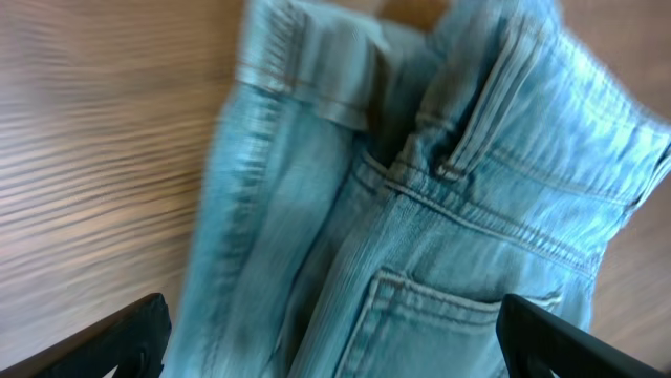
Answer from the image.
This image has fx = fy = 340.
> Which is at less depth: the point at (628,273) or the point at (288,49)?
the point at (288,49)
> From where the camera sits, does the point at (163,209) lie nearer than the point at (652,96)?
yes
> Are the camera and the point at (257,217) more than 10 cm apart?
yes
> Has the point at (39,137) got more than 7.8 cm of space between it and the camera?
yes
> Camera-to-point at (20,189) range, in centimeters?
about 10.8 cm
